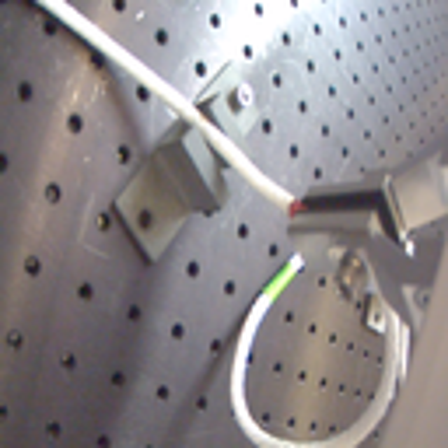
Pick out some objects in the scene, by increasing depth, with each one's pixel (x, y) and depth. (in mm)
1. gray metal bracket: [180, 180], 163 mm
2. gray metal bracket: [372, 306], 272 mm

